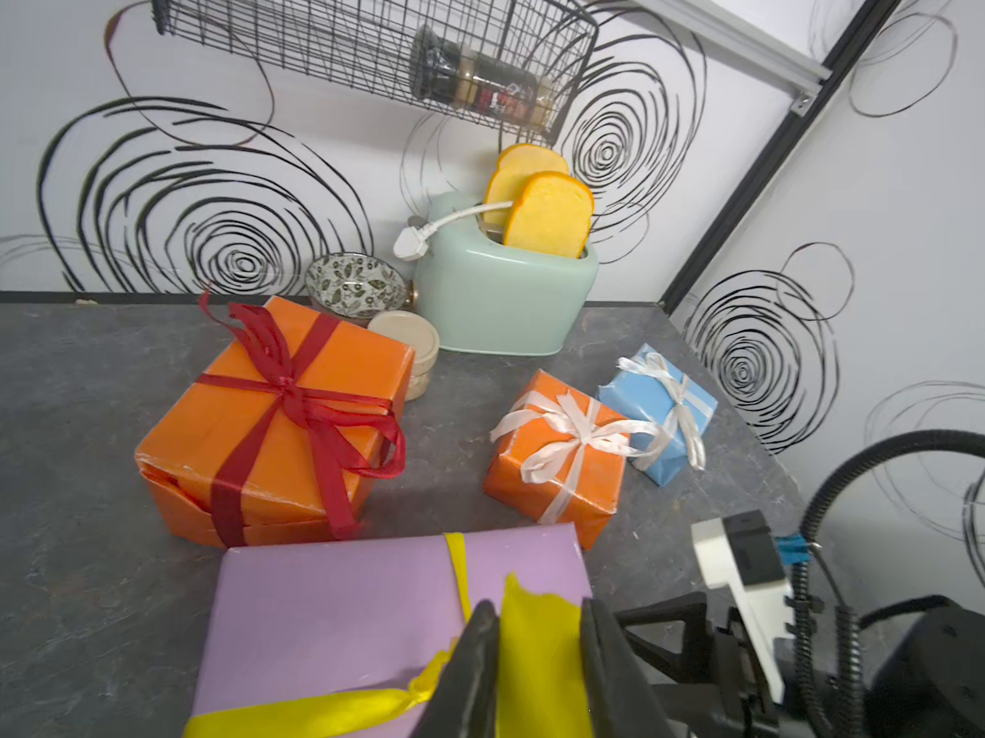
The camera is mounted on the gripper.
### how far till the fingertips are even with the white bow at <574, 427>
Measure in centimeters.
33.1

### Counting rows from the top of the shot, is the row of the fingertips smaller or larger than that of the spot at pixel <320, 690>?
smaller

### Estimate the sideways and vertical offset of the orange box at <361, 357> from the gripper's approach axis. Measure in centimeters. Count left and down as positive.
(16.3, 8.0)

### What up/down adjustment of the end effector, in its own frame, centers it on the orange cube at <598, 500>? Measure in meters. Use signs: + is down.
0.217

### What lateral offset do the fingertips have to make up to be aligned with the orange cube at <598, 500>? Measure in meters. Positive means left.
-0.062

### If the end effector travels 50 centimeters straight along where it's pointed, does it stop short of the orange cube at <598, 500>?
nope

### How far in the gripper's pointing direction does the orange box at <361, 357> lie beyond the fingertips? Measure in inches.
11.8

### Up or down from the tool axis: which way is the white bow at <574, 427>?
down

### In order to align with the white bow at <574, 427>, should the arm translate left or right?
right

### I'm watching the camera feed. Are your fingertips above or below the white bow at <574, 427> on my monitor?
below

